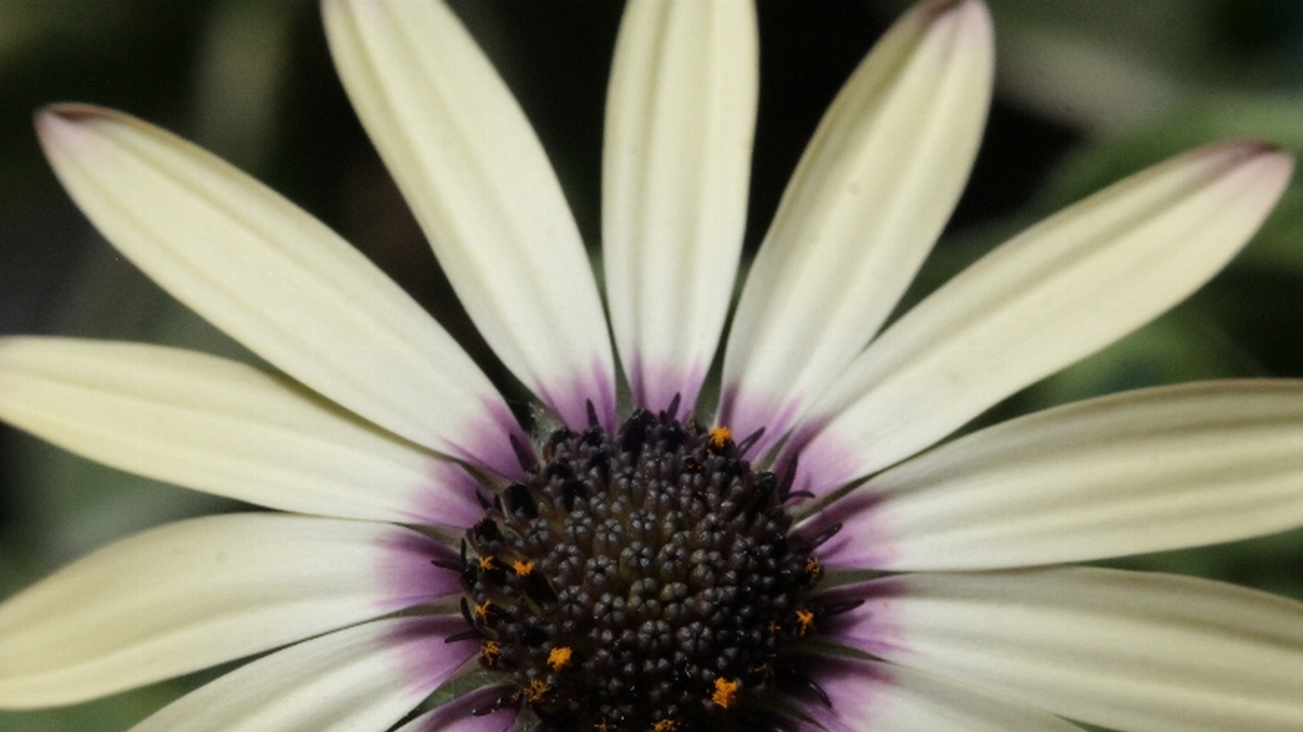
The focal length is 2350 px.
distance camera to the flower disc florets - 8.3 cm
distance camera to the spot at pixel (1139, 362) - 9.9 cm
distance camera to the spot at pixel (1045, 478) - 7.5 cm
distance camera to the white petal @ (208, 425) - 7.7 cm
